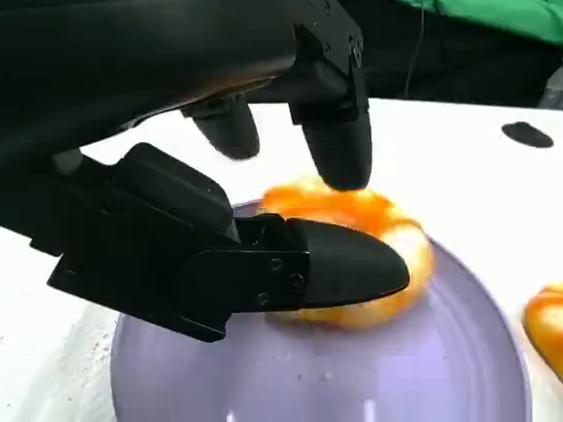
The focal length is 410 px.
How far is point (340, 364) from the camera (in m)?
0.209
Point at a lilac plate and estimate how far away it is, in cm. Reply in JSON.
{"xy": [445, 362], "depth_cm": 21.4}
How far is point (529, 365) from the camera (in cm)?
22.5
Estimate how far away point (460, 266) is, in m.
0.251
